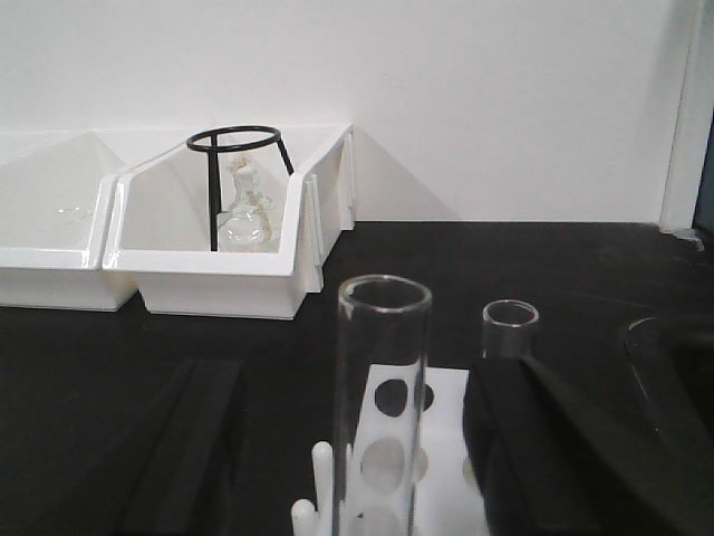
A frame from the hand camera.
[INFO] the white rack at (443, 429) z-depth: 0.19 m.
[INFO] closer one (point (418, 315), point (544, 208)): Point (418, 315).
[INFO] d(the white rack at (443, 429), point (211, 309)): 0.30 m.
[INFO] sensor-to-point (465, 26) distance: 0.52 m.
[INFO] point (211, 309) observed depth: 0.45 m.
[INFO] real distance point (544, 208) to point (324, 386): 0.34 m.
